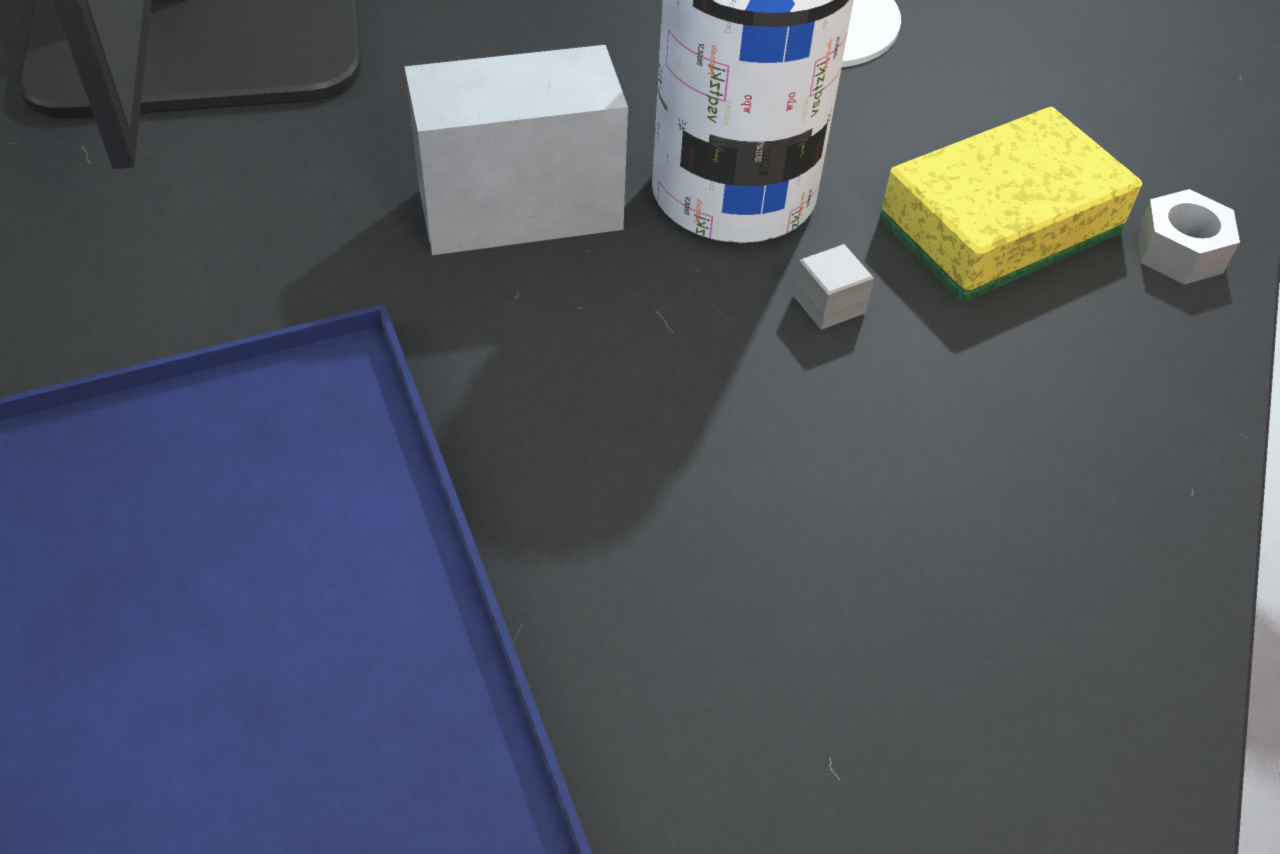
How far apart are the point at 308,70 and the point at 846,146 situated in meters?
0.278

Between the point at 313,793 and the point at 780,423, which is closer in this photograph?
the point at 313,793

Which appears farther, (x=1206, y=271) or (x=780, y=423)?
(x=1206, y=271)

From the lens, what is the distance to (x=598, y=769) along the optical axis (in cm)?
45.4

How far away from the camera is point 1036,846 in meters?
0.443

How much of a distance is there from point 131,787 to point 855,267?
0.355 metres

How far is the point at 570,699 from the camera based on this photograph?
1.544 ft

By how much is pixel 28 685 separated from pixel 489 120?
0.935 feet

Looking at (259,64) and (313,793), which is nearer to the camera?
(313,793)

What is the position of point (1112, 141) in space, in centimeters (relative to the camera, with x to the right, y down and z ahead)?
(24.4, -14.8, 68.1)

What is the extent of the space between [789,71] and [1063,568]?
0.228 m

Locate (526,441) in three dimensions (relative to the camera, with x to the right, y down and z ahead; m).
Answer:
(-0.047, 0.006, 0.543)

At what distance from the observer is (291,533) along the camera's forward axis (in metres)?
0.507

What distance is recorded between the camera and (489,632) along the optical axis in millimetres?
483

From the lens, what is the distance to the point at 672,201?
0.614m

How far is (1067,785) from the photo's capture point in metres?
0.457

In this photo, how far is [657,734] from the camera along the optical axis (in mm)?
463
